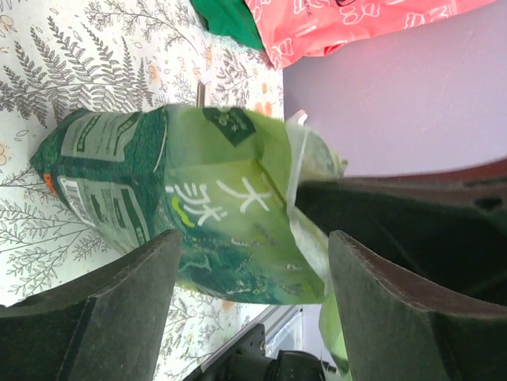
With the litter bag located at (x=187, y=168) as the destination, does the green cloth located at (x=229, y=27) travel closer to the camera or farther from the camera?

closer

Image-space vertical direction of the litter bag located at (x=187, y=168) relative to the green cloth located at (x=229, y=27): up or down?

down

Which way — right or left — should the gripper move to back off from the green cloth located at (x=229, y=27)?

right

